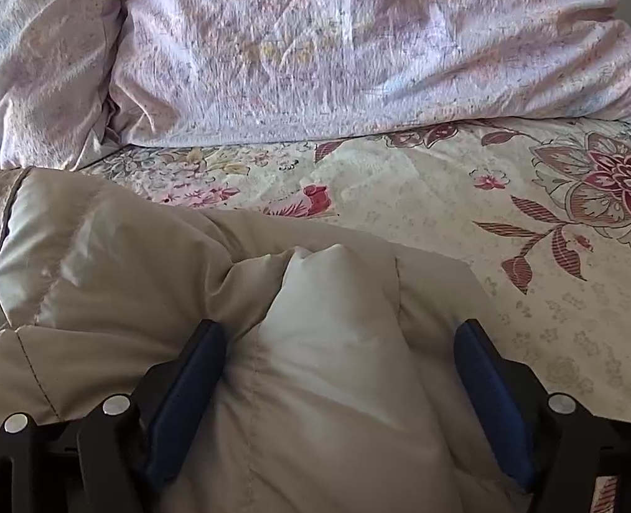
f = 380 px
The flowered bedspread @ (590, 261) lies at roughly 180 millimeters from the camera.
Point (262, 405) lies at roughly 101 millimeters from the camera.
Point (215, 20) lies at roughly 260 millimeters from the camera.
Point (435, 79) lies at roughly 261 millimeters from the camera.
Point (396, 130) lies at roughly 280 millimeters from the camera.
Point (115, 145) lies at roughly 309 millimeters from the camera.
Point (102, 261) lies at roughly 112 millimeters from the camera.
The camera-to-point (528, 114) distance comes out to 268 millimeters.
